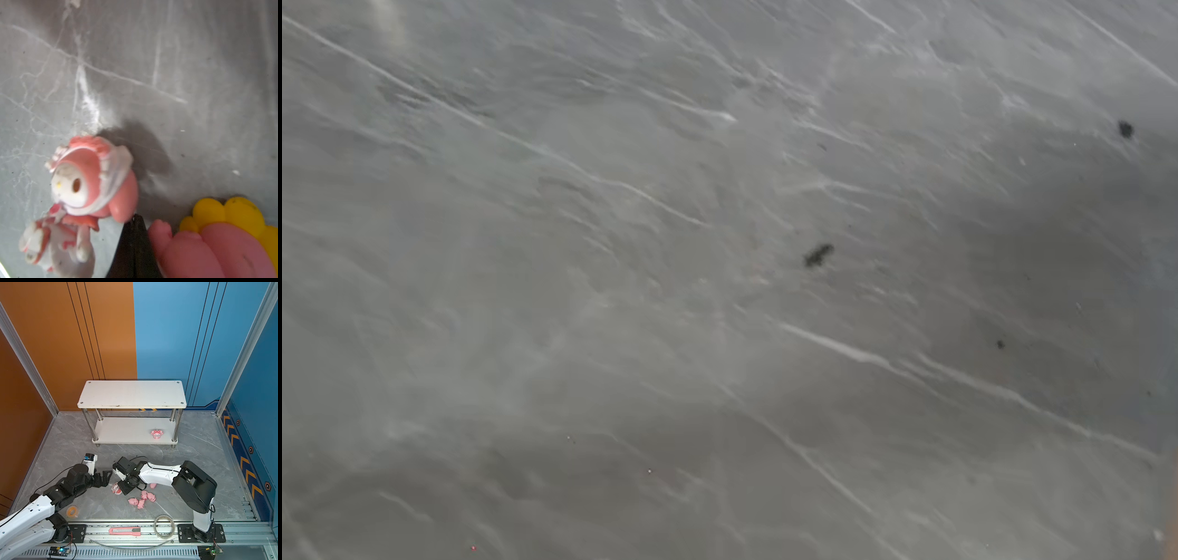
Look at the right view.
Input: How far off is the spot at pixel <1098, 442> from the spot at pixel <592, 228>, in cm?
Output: about 15.8cm
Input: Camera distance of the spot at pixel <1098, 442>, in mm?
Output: about 207mm
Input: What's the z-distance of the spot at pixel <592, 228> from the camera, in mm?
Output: about 225mm
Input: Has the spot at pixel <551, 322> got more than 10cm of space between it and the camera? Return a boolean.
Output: true
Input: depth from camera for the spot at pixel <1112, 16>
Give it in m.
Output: about 0.278m
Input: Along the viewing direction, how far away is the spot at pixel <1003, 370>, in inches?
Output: about 8.5in
